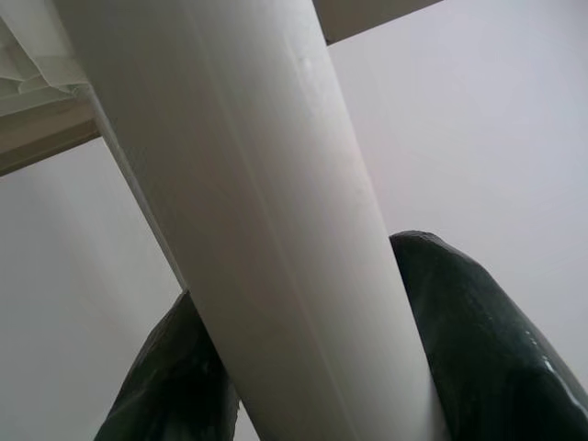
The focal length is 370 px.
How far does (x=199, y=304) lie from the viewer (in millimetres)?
63

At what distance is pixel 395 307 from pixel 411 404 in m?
0.016

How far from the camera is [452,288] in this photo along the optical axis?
0.212 feet

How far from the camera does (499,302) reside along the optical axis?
6.2 centimetres

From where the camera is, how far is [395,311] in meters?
0.061

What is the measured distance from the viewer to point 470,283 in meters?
0.065

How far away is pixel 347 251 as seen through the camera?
0.187 feet

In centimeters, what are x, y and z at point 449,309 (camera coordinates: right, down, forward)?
(2.7, 1.6, 6.3)

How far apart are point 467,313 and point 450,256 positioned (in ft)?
0.041

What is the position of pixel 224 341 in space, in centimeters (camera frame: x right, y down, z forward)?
(-1.1, 2.1, 6.2)

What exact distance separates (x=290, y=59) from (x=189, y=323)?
0.049 meters

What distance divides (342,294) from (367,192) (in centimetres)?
1.8

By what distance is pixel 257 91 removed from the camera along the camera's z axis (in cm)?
5.8

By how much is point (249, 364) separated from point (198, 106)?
0.043m

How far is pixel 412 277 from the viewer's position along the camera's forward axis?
71mm

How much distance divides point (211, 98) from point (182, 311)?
3.9cm

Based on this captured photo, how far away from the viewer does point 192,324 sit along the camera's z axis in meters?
0.066

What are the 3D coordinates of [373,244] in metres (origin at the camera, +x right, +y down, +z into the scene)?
(0.013, 0.005, 0.060)
